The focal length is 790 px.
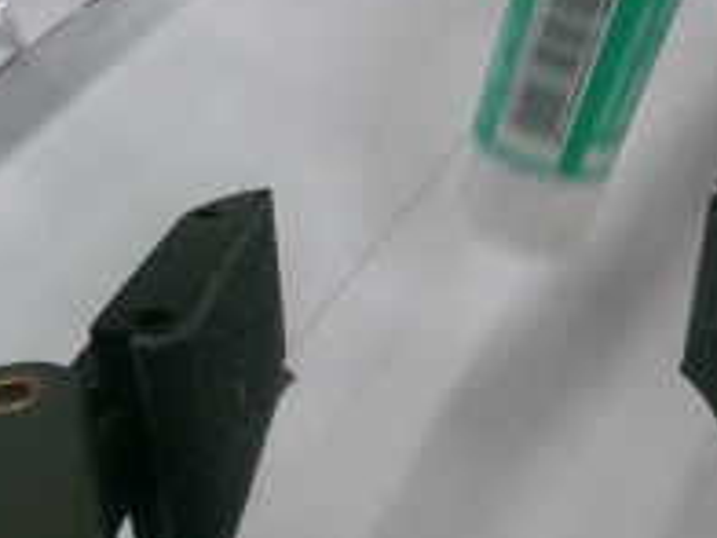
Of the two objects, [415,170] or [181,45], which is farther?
[181,45]

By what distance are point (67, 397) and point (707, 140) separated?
0.613 ft

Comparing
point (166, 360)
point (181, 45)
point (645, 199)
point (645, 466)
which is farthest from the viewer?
point (181, 45)

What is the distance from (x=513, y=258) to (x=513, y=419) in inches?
1.65

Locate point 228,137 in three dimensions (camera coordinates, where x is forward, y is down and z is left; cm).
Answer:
(21.2, -3.4, 3.3)

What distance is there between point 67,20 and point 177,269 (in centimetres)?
17.1

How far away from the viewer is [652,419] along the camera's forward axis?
0.543ft

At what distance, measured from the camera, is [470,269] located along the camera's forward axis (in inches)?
7.38

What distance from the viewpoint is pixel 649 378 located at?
17.1 centimetres

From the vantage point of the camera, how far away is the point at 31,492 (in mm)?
64

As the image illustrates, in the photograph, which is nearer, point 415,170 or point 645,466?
point 645,466

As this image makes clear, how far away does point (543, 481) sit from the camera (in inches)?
6.23

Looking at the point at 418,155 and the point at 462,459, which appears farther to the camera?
the point at 418,155

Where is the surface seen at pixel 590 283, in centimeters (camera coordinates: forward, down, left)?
(18.5, 0.4, -5.6)

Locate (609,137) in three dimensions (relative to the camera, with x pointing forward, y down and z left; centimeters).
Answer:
(12.8, -2.1, -4.1)

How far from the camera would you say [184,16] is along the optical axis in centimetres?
23.7

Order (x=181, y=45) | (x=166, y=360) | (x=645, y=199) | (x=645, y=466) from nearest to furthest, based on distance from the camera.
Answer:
(x=166, y=360)
(x=645, y=466)
(x=645, y=199)
(x=181, y=45)

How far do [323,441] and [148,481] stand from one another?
8.5 centimetres

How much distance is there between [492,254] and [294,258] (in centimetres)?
4.7

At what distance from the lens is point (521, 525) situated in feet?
0.502

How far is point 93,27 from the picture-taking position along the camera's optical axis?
235 mm

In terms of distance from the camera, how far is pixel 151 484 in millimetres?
82

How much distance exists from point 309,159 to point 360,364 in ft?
0.198
